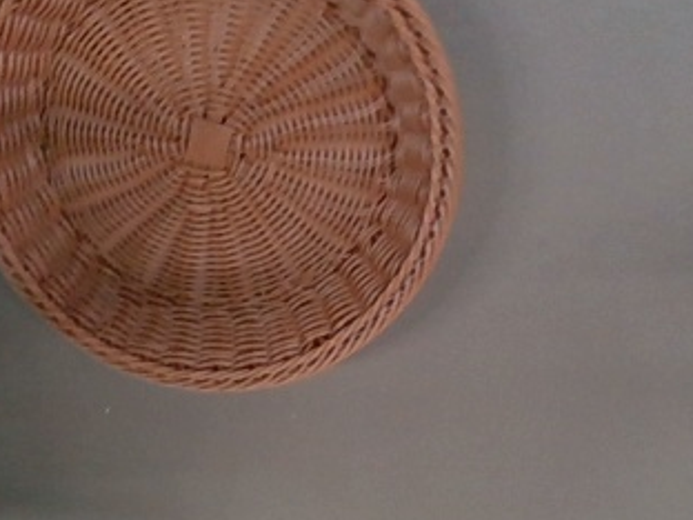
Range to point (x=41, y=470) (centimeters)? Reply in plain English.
In this image, the depth of point (x=41, y=470) is roughly 63 cm.
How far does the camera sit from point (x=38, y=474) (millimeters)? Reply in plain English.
From the viewpoint of this photo, point (x=38, y=474) is 628 mm away.
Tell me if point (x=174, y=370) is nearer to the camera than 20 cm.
No
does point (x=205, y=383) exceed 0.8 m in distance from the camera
No
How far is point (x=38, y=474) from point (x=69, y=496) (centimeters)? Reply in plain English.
The distance of point (x=38, y=474) from point (x=69, y=496) is about 3 cm.
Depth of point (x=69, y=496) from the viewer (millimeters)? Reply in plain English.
In camera coordinates, point (x=69, y=496) has a depth of 633 mm.
